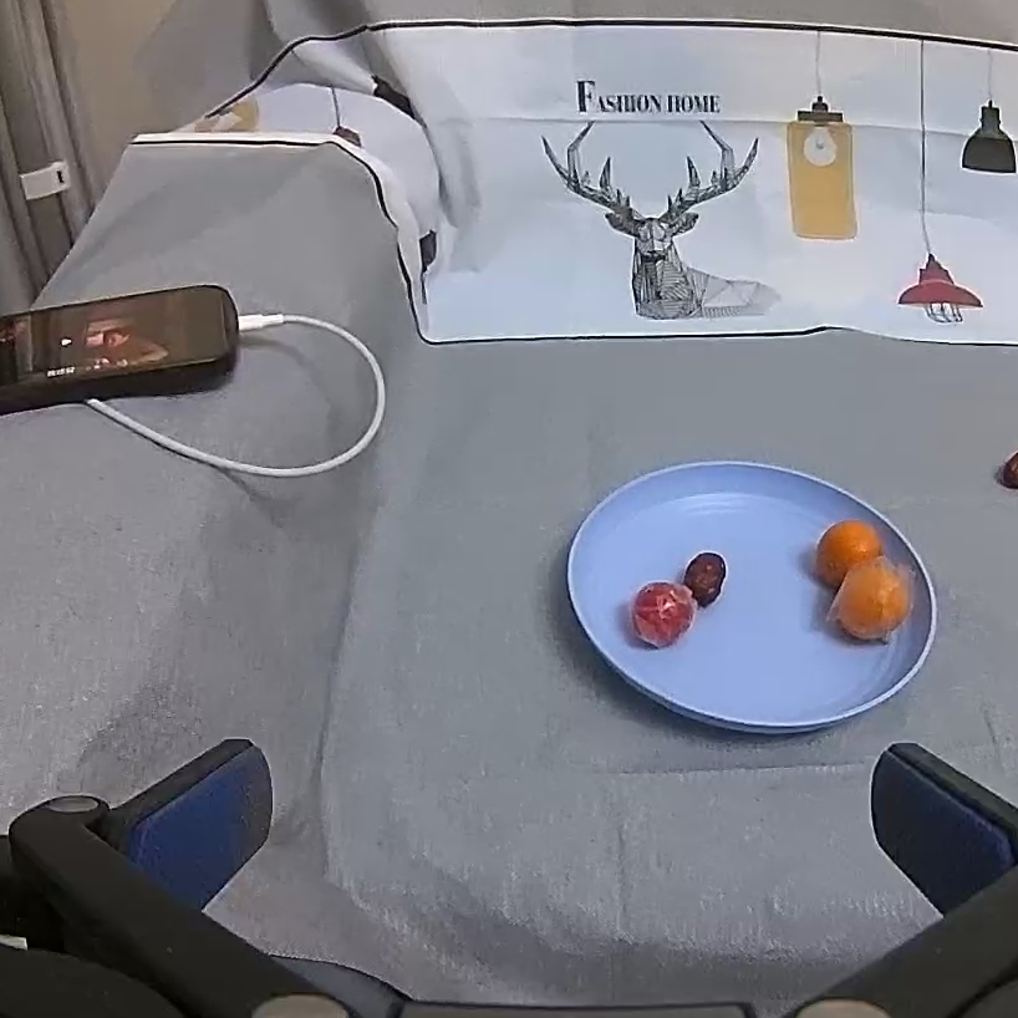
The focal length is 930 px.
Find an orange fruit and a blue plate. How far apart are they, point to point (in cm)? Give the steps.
Orange fruit: at (870, 602), depth ≈ 46.8 cm
Blue plate: at (767, 665), depth ≈ 47.0 cm
Gap across the image ≈ 6.4 cm
Depth gap = 47.0 − 46.8 = 0.2 cm
Straight-line distance = √(gap across the image² + depth gap²) = √(6.4² + 0.2²) = 6.4 cm
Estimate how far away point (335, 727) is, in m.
0.435
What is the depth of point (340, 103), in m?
0.687
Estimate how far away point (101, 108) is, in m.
0.963
